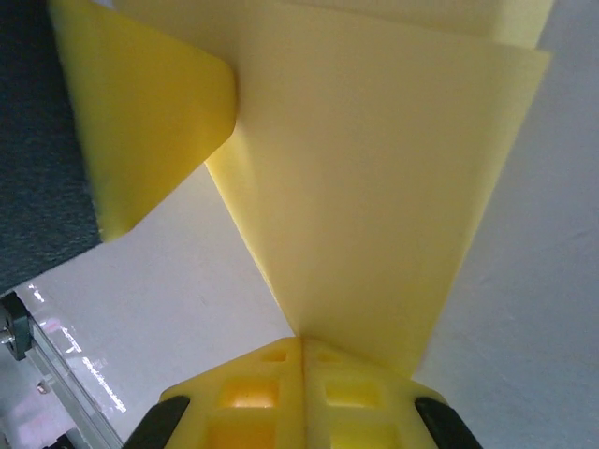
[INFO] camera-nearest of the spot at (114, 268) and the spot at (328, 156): the spot at (328, 156)
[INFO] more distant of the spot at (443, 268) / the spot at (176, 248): the spot at (176, 248)
